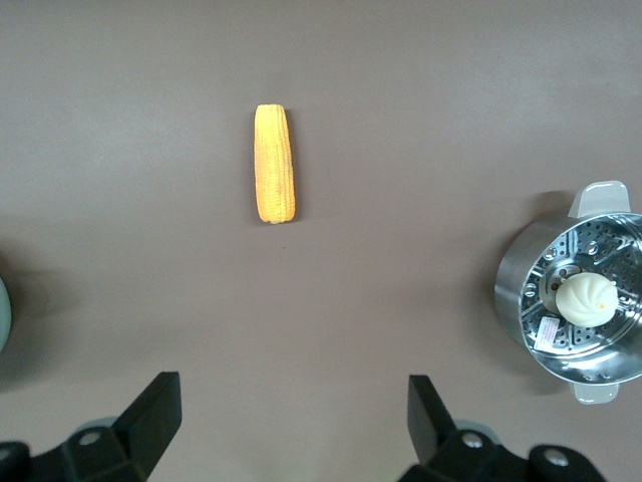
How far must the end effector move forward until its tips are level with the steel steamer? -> roughly 34.8 cm
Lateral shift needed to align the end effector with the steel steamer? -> right 27.3 cm
